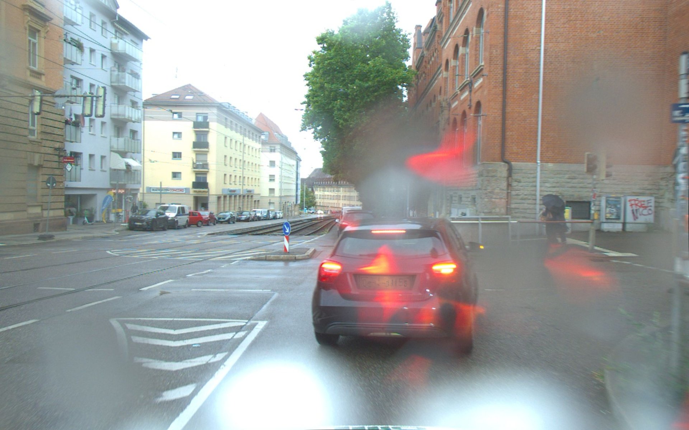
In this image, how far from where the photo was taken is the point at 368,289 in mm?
5896

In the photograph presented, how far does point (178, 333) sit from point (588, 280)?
27.8 feet

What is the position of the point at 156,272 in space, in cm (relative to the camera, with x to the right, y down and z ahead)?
(-489, 146, 1465)

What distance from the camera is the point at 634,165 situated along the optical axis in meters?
25.1

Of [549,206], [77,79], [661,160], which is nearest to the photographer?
[549,206]

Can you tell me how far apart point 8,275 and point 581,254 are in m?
15.4

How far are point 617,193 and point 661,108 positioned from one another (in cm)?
413

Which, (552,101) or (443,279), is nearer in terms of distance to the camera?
(443,279)

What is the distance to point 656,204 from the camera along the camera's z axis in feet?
82.6

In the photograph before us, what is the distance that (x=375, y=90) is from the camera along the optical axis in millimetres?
53065

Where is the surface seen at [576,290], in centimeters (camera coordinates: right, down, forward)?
(429, 143, 1097)

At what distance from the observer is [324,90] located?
55.5m

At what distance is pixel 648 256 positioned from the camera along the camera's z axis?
16758 mm

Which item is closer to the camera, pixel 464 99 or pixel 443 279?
pixel 443 279

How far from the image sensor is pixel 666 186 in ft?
81.3

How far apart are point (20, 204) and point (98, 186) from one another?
1737 centimetres

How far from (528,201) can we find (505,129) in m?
3.18

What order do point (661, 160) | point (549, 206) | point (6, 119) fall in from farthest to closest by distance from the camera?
point (6, 119) → point (661, 160) → point (549, 206)

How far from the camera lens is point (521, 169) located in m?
25.3

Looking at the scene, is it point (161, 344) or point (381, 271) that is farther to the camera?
point (161, 344)

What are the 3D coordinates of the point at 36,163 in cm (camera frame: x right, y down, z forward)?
(-1726, -250, 3191)

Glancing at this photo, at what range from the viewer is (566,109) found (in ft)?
82.6

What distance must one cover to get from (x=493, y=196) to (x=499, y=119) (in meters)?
3.18
